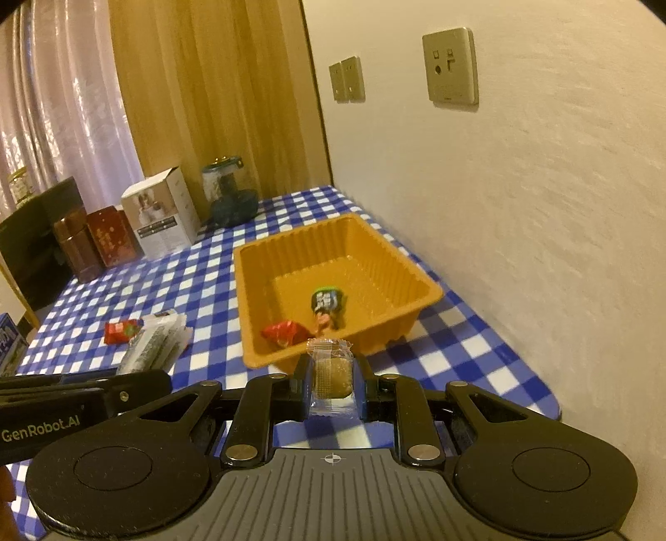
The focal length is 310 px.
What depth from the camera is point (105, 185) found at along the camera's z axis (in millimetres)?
1327

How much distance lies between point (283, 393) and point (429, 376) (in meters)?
0.26

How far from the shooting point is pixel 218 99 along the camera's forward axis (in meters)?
0.66

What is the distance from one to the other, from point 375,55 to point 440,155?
0.21 meters

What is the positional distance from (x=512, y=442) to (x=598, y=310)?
0.730ft

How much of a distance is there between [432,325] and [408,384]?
30.0 centimetres

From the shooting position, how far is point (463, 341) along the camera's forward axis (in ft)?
1.11

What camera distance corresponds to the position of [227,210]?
0.71 meters

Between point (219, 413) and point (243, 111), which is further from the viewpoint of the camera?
point (243, 111)

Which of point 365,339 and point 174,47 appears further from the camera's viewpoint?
point 174,47

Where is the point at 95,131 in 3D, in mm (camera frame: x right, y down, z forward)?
(-1270, -848, 1157)

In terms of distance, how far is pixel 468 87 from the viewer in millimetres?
245

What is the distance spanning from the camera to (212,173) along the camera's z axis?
66.1cm

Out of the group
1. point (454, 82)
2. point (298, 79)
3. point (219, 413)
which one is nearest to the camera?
point (219, 413)

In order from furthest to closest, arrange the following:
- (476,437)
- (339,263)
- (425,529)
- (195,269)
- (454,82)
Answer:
(195,269)
(339,263)
(454,82)
(476,437)
(425,529)

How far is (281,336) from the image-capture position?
1.116ft

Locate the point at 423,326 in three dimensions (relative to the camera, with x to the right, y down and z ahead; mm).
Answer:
(115, 46, 371)

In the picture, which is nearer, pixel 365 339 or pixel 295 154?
pixel 365 339

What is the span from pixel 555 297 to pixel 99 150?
1917mm

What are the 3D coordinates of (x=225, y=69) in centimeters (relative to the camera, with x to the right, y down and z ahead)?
(-26.8, -55.9, 61.9)

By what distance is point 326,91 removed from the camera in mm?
671

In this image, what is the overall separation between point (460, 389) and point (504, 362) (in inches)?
10.57

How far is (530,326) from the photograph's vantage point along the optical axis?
27.9 centimetres
